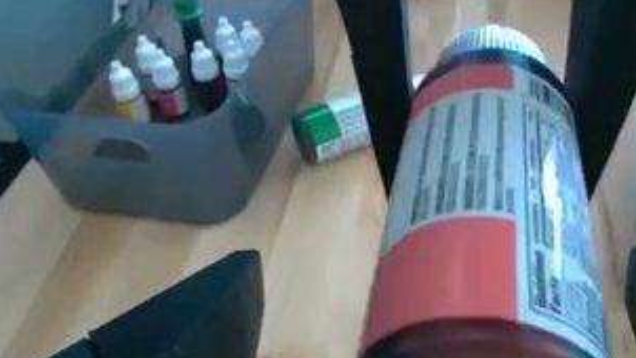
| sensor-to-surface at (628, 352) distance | 315 millimeters |
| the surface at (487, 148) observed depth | 106 millimeters |
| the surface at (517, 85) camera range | 123 millimeters |
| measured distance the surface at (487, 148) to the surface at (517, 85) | 23 millimeters |
